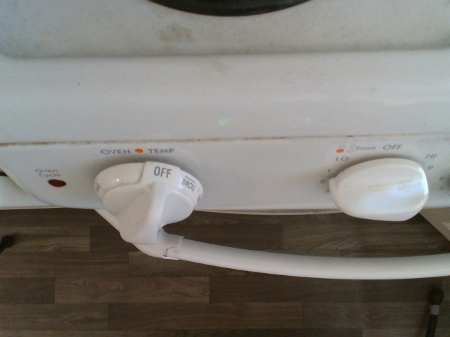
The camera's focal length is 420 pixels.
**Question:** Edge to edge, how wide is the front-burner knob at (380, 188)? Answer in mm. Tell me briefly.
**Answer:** The front-burner knob at (380, 188) measures 34 millimetres across.

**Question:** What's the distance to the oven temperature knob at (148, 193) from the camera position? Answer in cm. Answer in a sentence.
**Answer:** From where the picture was taken, the oven temperature knob at (148, 193) is about 21.4 centimetres away.

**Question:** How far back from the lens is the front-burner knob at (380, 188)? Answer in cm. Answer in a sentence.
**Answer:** The front-burner knob at (380, 188) appears at a camera distance of 22.7 centimetres.

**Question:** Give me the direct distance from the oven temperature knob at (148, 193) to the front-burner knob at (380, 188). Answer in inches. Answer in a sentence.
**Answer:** distance from the oven temperature knob at (148, 193) to the front-burner knob at (380, 188) is roughly 4.8 inches

